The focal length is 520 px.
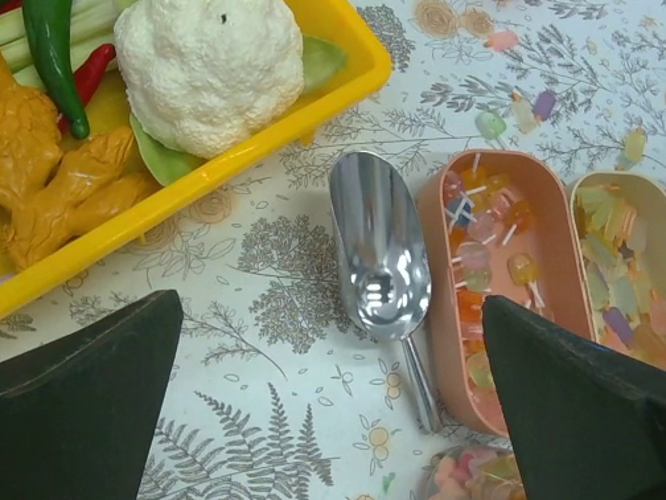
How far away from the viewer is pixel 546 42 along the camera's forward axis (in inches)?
18.09

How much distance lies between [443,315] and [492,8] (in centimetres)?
29.0

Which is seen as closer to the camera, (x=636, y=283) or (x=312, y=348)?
(x=312, y=348)

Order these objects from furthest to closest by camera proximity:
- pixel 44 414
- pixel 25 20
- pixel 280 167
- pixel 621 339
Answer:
pixel 621 339
pixel 280 167
pixel 25 20
pixel 44 414

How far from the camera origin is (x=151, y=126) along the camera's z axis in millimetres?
294

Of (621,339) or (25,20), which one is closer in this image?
(25,20)

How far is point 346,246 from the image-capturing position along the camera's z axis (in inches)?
11.58

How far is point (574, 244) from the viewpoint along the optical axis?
35.5 centimetres

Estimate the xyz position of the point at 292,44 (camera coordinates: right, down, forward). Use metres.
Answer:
(-0.024, -0.124, 0.311)

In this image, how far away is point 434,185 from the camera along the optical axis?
1.131 ft

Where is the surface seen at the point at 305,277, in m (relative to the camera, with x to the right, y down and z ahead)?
(-0.018, 0.018, 0.340)

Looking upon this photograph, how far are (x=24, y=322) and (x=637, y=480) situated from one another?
11.95 inches

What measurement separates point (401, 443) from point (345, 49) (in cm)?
25.6

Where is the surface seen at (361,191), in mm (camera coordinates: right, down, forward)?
(16, -34, 296)

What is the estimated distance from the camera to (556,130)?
0.436m

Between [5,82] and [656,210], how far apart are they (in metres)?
0.449

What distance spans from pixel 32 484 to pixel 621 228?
428 mm

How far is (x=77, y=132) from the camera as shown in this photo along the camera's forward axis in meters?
0.295

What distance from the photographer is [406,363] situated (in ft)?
1.131

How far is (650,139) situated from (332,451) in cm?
39.6

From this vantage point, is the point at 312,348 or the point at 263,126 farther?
the point at 312,348

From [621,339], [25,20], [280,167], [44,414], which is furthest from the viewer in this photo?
[621,339]

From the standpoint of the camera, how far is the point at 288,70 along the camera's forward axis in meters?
0.301
